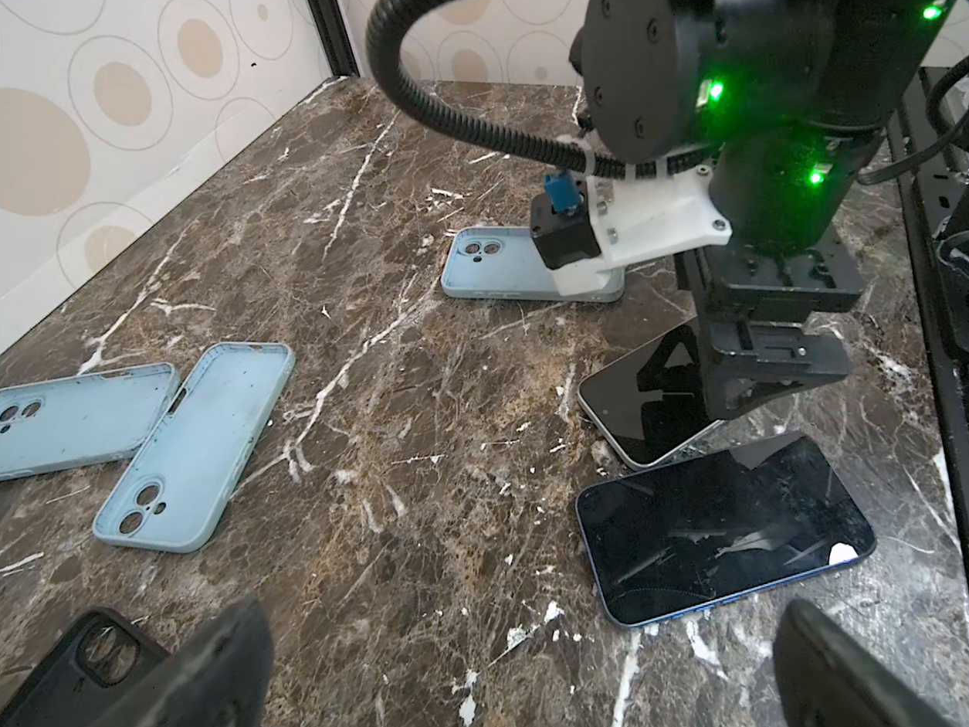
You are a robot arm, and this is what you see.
(1) Would tapping the phone near (711,528) from the right move it closer to the middle of the image?
Solution: yes
(2) If the gripper moved sideways into the phone near (711,528), which side of the gripper, left or right, would lead into the contact, as the camera sees it?
Solution: right
